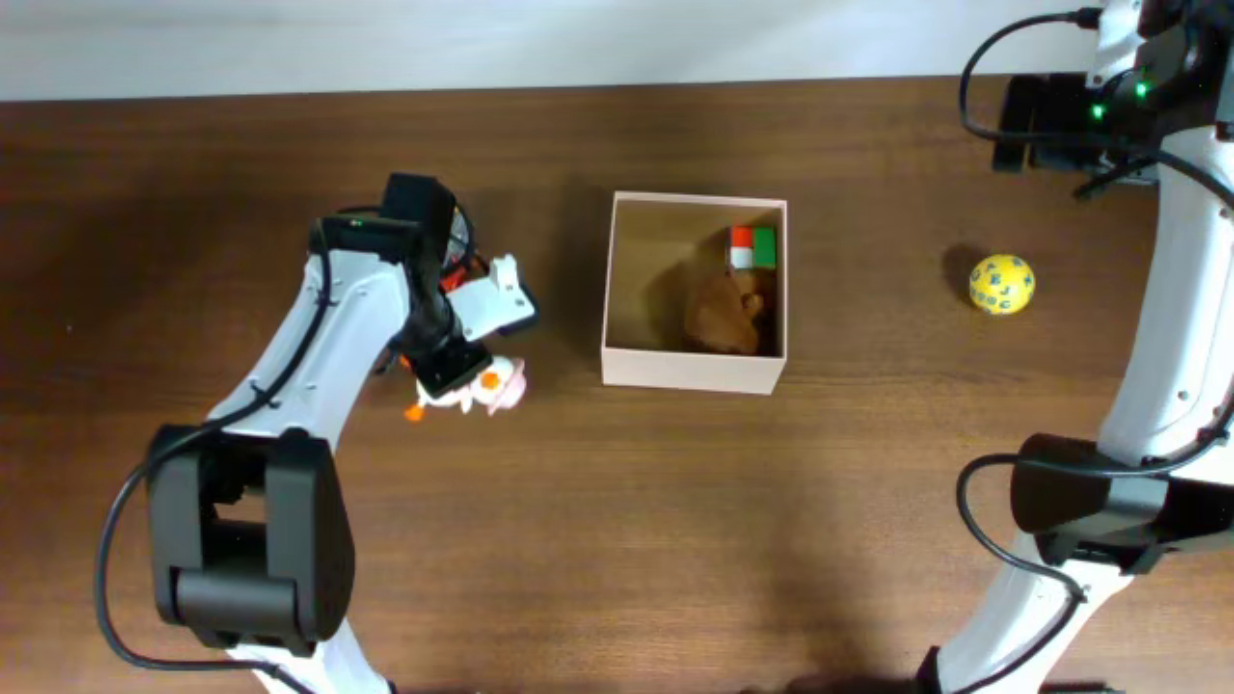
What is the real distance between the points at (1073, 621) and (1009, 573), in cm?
4.8
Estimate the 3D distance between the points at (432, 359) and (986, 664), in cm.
50.1
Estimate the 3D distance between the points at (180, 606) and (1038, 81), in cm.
65.5
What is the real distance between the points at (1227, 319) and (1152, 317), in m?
0.039
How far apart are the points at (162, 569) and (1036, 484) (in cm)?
51.0
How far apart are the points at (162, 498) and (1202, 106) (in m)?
0.572
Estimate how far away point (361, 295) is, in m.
0.577
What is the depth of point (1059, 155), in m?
0.616
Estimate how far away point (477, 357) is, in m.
0.785
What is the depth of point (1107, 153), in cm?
58.5
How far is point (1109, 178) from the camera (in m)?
0.619
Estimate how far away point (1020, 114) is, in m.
0.637
